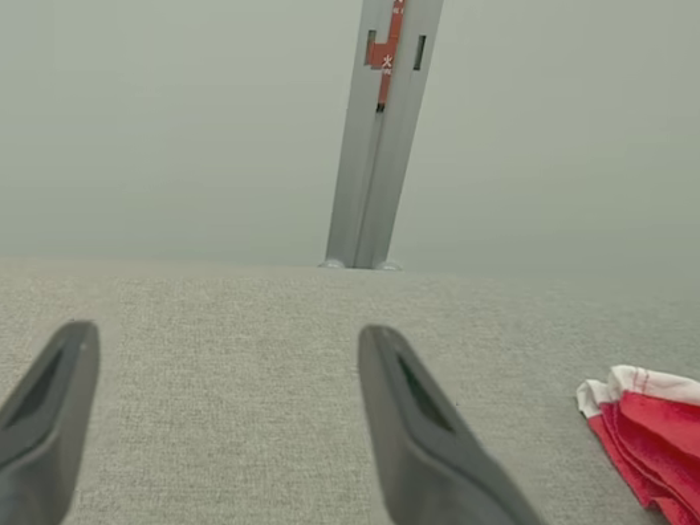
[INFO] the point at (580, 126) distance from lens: 804 mm
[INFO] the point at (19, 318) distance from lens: 347 mm
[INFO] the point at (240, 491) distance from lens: 257 mm
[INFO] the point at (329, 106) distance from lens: 732 mm
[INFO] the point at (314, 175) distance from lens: 762 mm
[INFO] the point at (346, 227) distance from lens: 801 mm
